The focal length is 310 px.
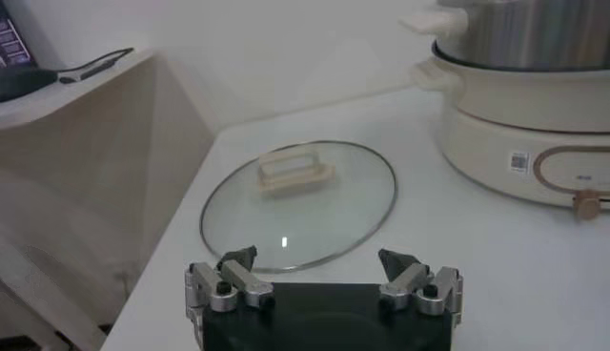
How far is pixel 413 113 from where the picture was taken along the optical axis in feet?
1.868

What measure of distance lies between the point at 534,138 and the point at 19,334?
167.9 cm

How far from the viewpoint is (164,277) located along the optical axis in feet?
1.261

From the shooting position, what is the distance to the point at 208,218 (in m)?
0.457

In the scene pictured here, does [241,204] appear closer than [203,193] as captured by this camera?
Yes

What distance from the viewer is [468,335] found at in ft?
0.825

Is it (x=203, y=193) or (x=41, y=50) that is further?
(x=41, y=50)

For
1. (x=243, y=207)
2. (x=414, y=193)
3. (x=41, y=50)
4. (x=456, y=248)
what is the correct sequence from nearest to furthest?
(x=456, y=248) < (x=414, y=193) < (x=243, y=207) < (x=41, y=50)

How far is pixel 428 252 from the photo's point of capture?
323 mm

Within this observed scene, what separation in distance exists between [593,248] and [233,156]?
0.524 m

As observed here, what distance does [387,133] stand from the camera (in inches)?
21.06

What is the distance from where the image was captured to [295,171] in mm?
433

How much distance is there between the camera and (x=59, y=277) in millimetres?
1018

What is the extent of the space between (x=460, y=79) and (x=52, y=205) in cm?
104.9

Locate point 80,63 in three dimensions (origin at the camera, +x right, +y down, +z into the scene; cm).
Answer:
(-48.6, -24.3, 66.7)

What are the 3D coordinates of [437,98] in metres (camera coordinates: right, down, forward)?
(0.248, -0.147, 0.590)

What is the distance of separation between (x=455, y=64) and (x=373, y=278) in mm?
235

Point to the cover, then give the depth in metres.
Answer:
[299, 206], 0.428 metres
